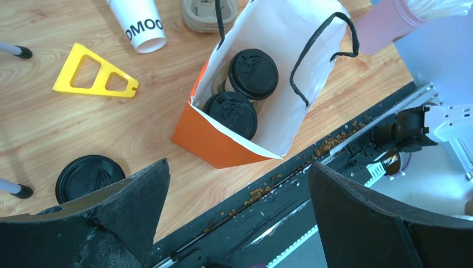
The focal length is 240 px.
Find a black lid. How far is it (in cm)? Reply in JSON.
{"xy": [253, 76], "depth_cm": 40.1}
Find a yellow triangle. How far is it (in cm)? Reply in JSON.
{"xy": [81, 53], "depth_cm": 42.6}
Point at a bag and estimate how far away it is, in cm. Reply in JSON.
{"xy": [275, 25], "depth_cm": 37.1}
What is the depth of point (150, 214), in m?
0.116
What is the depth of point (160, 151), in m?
0.455
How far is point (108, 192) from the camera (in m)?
0.091
